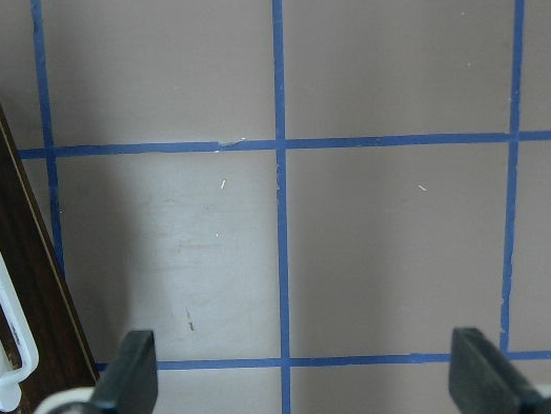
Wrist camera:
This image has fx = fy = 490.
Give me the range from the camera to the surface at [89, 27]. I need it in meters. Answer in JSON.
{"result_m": 0.486}
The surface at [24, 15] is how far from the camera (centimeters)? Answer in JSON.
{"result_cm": 48.3}
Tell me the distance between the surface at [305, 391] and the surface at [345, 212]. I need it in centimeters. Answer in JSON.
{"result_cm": 20.2}
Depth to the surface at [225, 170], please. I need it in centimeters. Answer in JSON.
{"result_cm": 50.5}
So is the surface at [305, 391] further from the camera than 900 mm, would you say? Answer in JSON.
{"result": false}
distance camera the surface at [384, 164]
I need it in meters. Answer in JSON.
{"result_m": 0.507}
